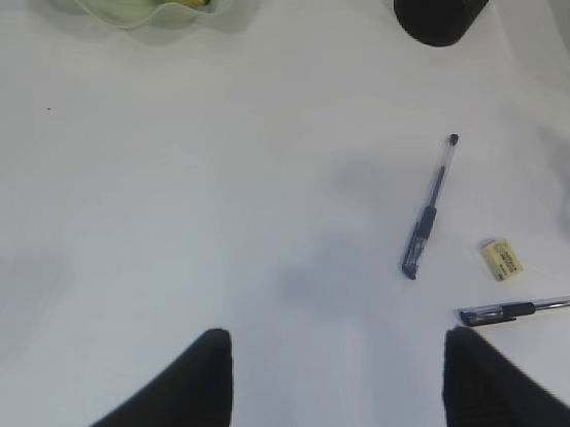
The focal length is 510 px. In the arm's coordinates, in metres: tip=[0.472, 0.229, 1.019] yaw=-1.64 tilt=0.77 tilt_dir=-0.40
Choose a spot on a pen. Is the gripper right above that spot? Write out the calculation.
Pen: at (496, 314)
Spot straight below the gripper: (224, 397)
Gap right in the image ~ 0.213 m
Gap up in the image ~ 0.069 m
Image right, in the arm's axes = (cos(yaw), sin(yaw)) = (cos(-1.64), sin(-1.64)) = (-0.069, -0.998)
Image up, in the arm's axes = (-sin(yaw), cos(yaw)) = (0.998, -0.069)
Move = gap right * image right + gap up * image up = 0.213 * (-0.069, -0.998) + 0.069 * (0.998, -0.069) = (0.054, -0.217) m
Target = tip + move = (0.472, 0.229) + (0.054, -0.217) = (0.526, 0.012) m
Length of the move = sqrt(0.054**2 + (-0.217)**2) = 0.224 m
Lined up (within 0.02 m)? 0.224 >= 0.02, so no
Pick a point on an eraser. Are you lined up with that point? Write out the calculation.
Eraser: at (502, 262)
Spot straight below the gripper: (224, 397)
Gap right in the image ~ 0.223 m
Gap up in the image ~ 0.113 m
Image right, in the arm's axes = (cos(yaw), sin(yaw)) = (cos(-1.64), sin(-1.64)) = (-0.069, -0.998)
Image up, in the arm's axes = (-sin(yaw), cos(yaw)) = (0.998, -0.069)
Move = gap right * image right + gap up * image up = 0.223 * (-0.069, -0.998) + 0.113 * (0.998, -0.069) = (0.097, -0.230) m
Target = tip + move = (0.472, 0.229) + (0.097, -0.230) = (0.569, -0.001) m
Length of the move = sqrt(0.097**2 + (-0.230)**2) = 0.250 m
Lined up (within 0.02 m)? 0.250 >= 0.02, so no
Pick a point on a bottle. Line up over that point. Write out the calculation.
Bottle: at (436, 23)
Spot straight below the gripper: (224, 397)
Gap right in the image ~ 0.169 m
Gap up in the image ~ 0.339 m
Image right, in the arm's axes = (cos(yaw), sin(yaw)) = (cos(-1.64), sin(-1.64)) = (-0.069, -0.998)
Image up, in the arm's axes = (-sin(yaw), cos(yaw)) = (0.998, -0.069)
Move = gap right * image right + gap up * image up = 0.169 * (-0.069, -0.998) + 0.339 * (0.998, -0.069) = (0.327, -0.192) m
Target = tip + move = (0.472, 0.229) + (0.327, -0.192) = (0.799, 0.037) m
Length of the move = sqrt(0.327**2 + (-0.192)**2) = 0.379 m
Lined up already (within 0.02 m)? 0.379 >= 0.02, so no
